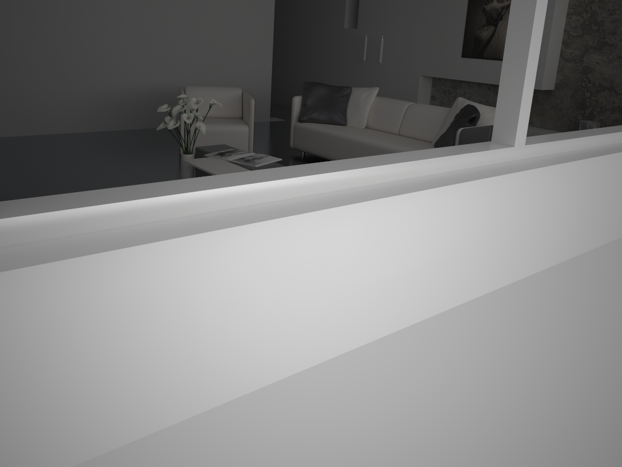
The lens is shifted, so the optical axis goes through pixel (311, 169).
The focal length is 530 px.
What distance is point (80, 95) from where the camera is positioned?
6.51 m

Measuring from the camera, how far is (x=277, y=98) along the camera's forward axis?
1055 centimetres

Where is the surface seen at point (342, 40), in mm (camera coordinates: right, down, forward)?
(520, -2140, 8895)

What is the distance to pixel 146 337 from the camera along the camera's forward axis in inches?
66.8

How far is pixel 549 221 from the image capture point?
127 inches

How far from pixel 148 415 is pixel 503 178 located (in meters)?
2.01

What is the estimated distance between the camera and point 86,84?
6.53m

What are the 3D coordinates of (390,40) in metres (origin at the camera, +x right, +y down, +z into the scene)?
(1.20, -1.94, 8.05)

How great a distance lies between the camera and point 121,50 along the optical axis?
22.0 feet

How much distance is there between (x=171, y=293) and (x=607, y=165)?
307cm

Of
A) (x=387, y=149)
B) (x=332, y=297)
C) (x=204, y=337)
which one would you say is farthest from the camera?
(x=387, y=149)

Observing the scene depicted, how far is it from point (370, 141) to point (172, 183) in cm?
393

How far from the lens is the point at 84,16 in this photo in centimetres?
634

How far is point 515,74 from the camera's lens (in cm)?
216

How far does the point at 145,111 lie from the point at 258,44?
1962 mm

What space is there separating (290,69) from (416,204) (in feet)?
26.4

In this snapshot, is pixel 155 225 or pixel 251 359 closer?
pixel 155 225

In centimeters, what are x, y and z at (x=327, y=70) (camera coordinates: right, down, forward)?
(28, -172, 928)

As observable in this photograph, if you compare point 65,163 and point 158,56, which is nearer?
point 65,163

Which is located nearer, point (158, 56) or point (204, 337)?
point (204, 337)

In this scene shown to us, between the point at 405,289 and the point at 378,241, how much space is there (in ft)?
1.16

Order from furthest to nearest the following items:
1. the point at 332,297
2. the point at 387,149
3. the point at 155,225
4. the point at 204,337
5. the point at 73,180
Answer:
the point at 387,149
the point at 73,180
the point at 332,297
the point at 204,337
the point at 155,225

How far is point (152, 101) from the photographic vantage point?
7.09 metres
